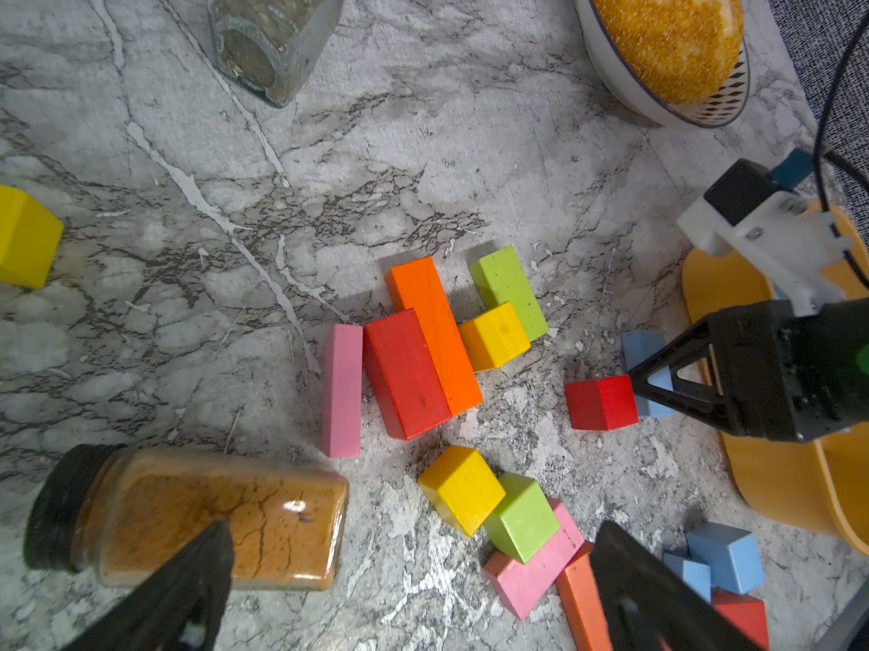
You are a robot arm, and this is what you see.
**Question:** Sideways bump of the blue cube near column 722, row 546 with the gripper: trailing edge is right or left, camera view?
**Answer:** left

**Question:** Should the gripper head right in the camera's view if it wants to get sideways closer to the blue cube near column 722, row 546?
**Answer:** yes

